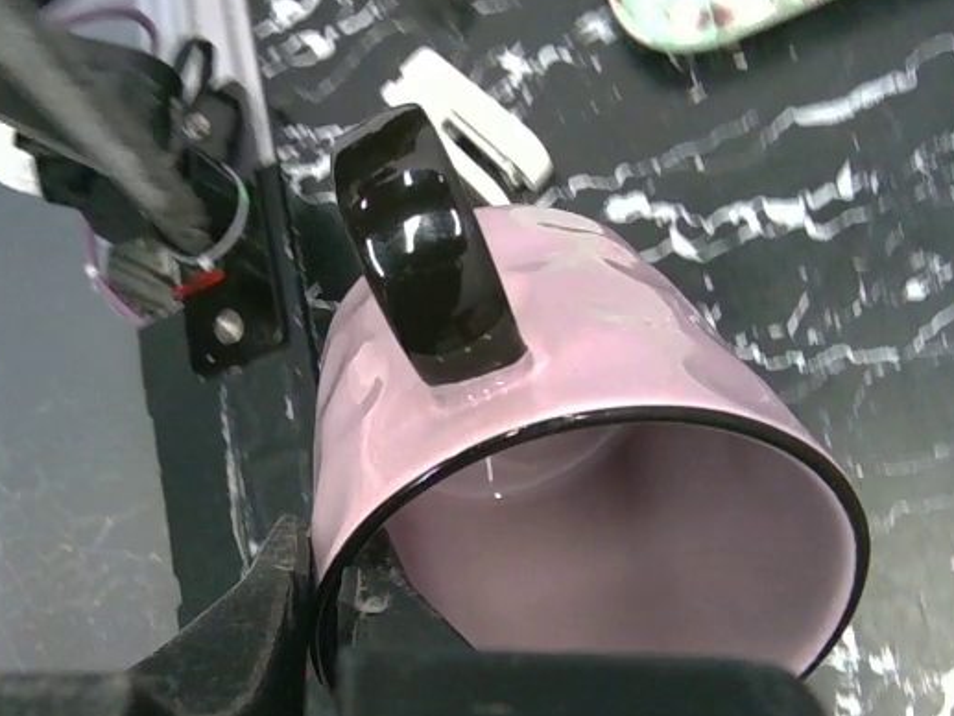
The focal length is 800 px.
(1) If the gripper traveled in a straight line from the camera to each object, which trip would be longer, the black handle or the glossy lilac mug?
(A) the black handle
(B) the glossy lilac mug
Solution: B
(2) If you traced a finger across the picture starting from its right side, would it hit the black handle after the glossy lilac mug?
(A) yes
(B) no
Solution: A
(3) Using a heat-style depth colormap where near is light and far is dark, would the black handle or the glossy lilac mug be the darker patch? Pick the glossy lilac mug or the black handle.
(A) the glossy lilac mug
(B) the black handle
Solution: A
(4) If a horizontal line sweeps up the photo from its bottom edge, which would it touch first, the glossy lilac mug or the black handle?
(A) the black handle
(B) the glossy lilac mug
Solution: B
(5) If someone who confuses left with right were asked to point at the object on the left here, which would they point at, the glossy lilac mug or the black handle?
(A) the black handle
(B) the glossy lilac mug
Solution: B
